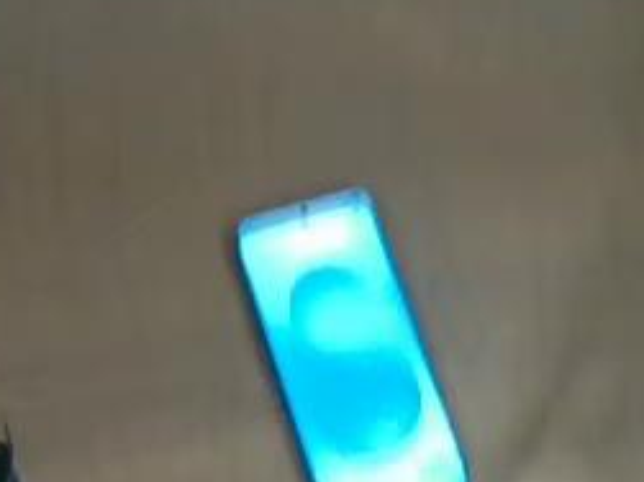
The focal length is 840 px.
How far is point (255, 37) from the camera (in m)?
0.461
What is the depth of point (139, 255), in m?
0.407
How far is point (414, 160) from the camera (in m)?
0.467
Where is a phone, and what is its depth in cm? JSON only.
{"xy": [363, 398], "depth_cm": 41.1}
